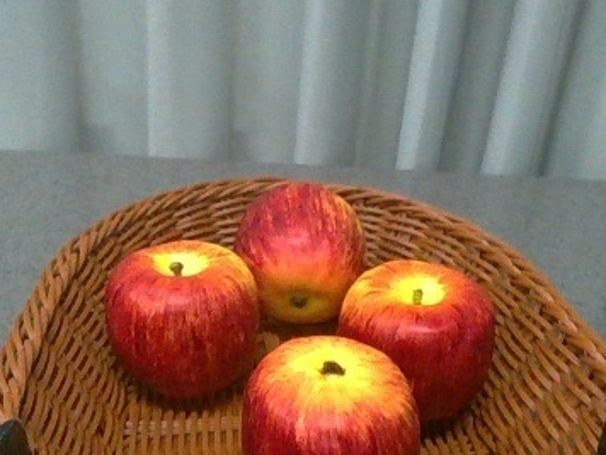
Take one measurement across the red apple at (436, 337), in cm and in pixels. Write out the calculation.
Actual span ≈ 7.0 cm
Endpoints: (371, 270), (483, 386)
Apparent span = √((483 - 371)² + (386 - 270)²) = 161 px
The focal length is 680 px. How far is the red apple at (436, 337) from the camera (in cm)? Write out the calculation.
Distance = focal length · actual span / apparent span = 680 · 7.0 / 161 = 29.6 cm
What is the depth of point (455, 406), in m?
0.29
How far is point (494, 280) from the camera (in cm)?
34.4
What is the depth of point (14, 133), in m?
0.65
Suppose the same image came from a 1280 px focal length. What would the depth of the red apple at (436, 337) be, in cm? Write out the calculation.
Distance = focal length · actual span / apparent span = 1280 · 7.0 / 161 = 55.7 cm
